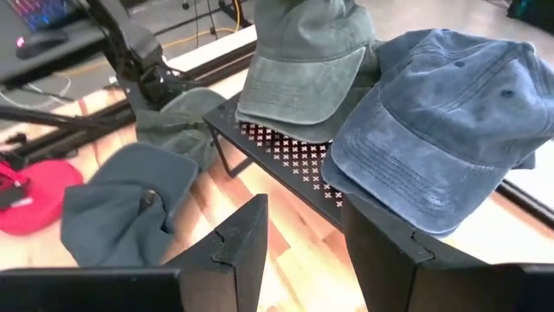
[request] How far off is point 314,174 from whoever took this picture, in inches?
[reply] 12.8 inches.
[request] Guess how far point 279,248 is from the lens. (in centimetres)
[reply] 43.1 centimetres.
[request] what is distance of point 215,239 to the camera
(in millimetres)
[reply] 68 millimetres.
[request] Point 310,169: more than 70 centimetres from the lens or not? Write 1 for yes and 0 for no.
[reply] 0
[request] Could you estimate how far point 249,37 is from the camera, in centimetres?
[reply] 81.6 centimetres.
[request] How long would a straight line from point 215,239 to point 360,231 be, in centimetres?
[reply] 4.4 centimetres.
